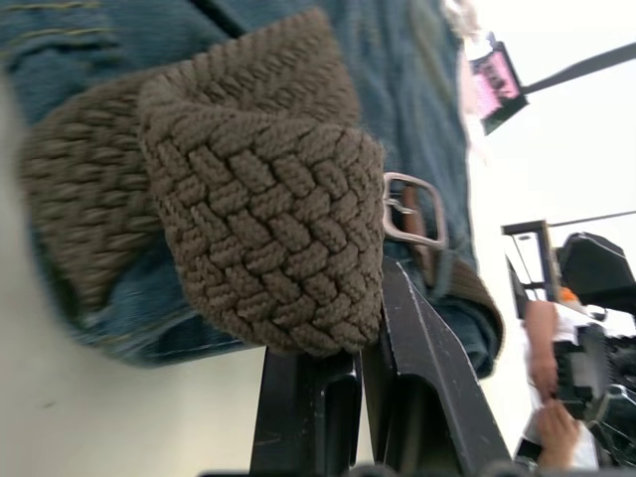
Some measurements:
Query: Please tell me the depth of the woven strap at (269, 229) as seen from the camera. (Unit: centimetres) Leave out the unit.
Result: 6
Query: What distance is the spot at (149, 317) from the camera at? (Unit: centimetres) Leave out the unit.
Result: 9
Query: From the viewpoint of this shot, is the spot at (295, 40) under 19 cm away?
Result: Yep
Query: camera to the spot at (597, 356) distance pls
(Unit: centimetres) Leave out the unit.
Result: 19
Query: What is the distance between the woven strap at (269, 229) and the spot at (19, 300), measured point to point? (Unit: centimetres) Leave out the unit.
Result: 7
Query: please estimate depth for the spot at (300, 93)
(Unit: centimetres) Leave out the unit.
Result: 9
